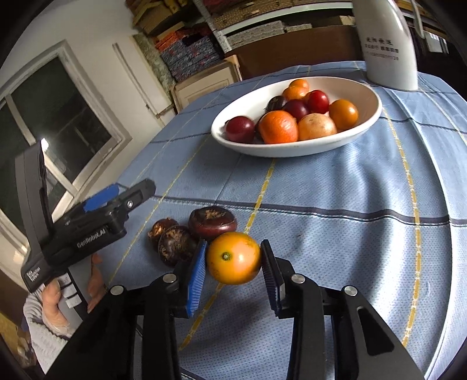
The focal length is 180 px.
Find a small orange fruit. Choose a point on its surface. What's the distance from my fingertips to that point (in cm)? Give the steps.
Where the fingertips would meet: pixel (236, 248), depth ~ 12.9 cm
Small orange fruit: pixel (233, 258), depth ~ 9.9 cm
Ahead = object depth - fingertip depth = 9.9 - 12.9 = -3.0 cm
Right of the fingertips ~ -0.2 cm
Down from the fingertips ~ -0.3 cm
Total distance = sqrt(ahead**2 + right**2 + down**2) = sqrt((-3.0)**2 + (-0.2)**2 + (-0.3)**2) = 3.0 cm
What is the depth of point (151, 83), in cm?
116.4
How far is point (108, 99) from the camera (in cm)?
92.6
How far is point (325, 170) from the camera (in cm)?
16.7
